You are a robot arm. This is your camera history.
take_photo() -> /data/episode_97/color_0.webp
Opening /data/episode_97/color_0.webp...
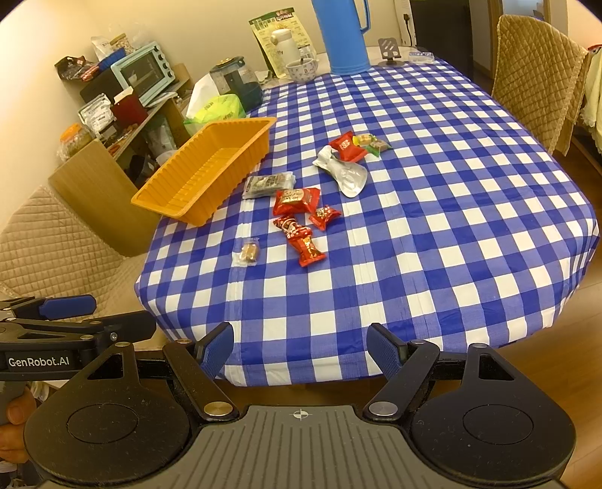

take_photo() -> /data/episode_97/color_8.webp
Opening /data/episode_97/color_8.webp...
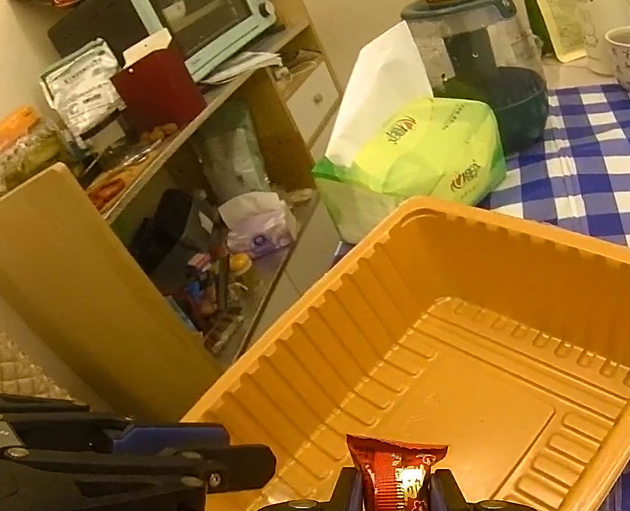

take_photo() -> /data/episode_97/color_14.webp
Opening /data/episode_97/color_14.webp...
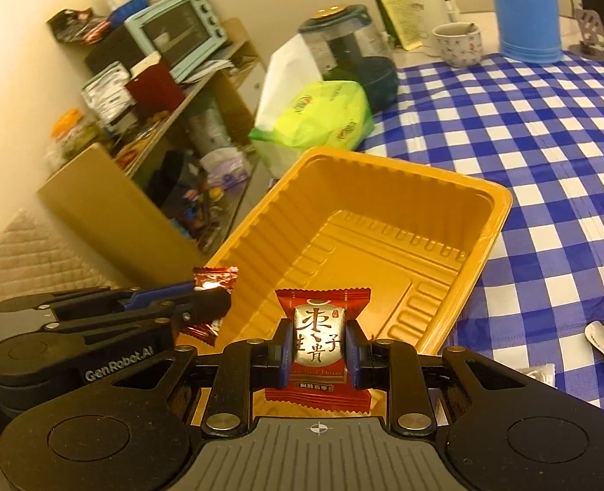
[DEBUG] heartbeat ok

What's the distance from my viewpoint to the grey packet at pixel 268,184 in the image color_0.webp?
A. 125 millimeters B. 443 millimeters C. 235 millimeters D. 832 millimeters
B
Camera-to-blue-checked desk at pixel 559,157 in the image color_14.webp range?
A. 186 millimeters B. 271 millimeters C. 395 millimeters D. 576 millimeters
B
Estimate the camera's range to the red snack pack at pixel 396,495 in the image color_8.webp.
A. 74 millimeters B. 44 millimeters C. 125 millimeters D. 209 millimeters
C
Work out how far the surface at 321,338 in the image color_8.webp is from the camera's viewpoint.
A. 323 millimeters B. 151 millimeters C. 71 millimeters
A
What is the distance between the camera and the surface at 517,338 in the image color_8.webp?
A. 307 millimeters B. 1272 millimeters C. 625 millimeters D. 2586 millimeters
A
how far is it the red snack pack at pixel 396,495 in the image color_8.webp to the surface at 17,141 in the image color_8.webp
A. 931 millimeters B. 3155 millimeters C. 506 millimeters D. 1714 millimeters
A
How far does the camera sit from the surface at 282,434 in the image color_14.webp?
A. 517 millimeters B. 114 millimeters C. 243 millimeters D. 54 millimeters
D
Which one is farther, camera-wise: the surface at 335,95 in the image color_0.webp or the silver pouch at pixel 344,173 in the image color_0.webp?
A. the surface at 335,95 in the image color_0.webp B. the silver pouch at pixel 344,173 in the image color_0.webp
A
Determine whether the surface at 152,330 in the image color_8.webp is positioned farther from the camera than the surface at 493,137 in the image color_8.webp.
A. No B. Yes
B
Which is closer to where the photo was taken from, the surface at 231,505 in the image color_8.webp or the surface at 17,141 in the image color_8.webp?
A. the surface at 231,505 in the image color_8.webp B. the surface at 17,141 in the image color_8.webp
A
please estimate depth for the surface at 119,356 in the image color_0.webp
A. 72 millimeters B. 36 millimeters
A
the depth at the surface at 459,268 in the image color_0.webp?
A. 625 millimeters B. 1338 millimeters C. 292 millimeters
C
